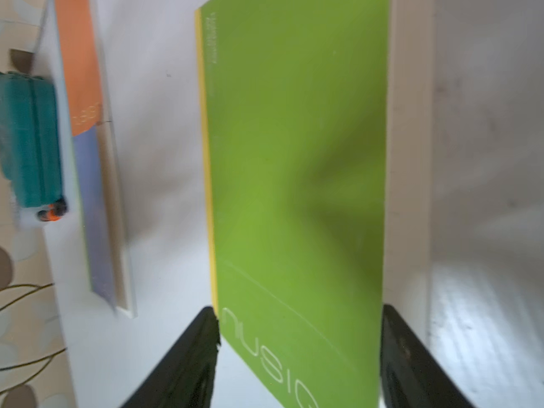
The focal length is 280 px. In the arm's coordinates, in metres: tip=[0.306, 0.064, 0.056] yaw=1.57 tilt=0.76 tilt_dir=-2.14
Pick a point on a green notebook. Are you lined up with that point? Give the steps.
Green notebook: pixel (292, 29)
Where the gripper would land, going straight down: (357, 270)
Error right in the picture ≈ -0.030 m
Error up in the picture ≈ 0.108 m
Picture right, in the arm's axes = (cos(yaw), sin(yaw)) = (cos(1.57), sin(1.57)) = (0.001, 1.000)
Picture up, in the arm's axes = (-sin(yaw), cos(yaw)) = (-1.000, 0.001)
Move = error right * picture right + error up * picture up = -0.030 * (0.001, 1.000) + 0.108 * (-1.000, 0.001) = (-0.108, -0.030) m
Target = tip + move = (0.306, 0.064) + (-0.108, -0.030) = (0.198, 0.034) m
Distance to move = sqrt((-0.108)^2 + (-0.030)^2) = 0.112 m
Lined up (within 0.02 m)? 0.112 >= 0.02, so no
